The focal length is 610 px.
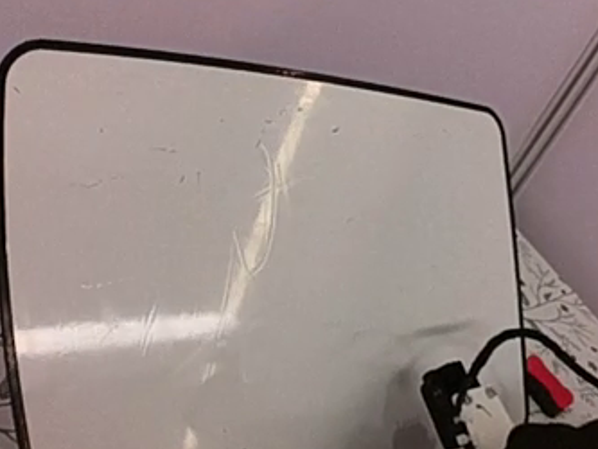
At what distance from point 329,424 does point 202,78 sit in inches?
8.90

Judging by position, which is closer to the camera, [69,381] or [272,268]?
[69,381]

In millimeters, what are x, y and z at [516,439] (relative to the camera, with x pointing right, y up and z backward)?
(102, -103, -266)

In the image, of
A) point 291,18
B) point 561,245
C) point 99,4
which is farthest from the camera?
point 561,245

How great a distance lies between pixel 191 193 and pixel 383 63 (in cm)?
40.4

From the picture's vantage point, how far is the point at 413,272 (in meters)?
0.43

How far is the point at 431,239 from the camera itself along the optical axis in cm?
44.8

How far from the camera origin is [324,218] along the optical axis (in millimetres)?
389

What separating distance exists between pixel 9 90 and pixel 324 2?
1.229 feet

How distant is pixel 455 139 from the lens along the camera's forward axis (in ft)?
1.56

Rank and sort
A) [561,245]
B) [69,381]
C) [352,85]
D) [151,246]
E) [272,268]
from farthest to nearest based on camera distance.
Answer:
[561,245] → [352,85] → [272,268] → [151,246] → [69,381]

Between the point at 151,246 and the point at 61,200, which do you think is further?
the point at 151,246

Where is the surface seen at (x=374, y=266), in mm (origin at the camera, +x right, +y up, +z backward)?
(51, -29, -411)

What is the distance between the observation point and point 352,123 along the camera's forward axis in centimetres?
41.1

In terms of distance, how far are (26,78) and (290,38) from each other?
1.147ft

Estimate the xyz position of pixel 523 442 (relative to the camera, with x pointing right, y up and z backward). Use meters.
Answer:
(0.104, -0.103, -0.262)

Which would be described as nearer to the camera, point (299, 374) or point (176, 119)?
point (176, 119)

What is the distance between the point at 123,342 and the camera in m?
0.30

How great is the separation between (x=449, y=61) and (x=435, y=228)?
1.140 ft

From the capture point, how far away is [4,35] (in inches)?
17.76

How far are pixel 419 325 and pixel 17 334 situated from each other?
27.5 cm

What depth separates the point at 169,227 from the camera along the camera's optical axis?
0.33 meters

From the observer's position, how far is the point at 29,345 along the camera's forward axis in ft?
0.91
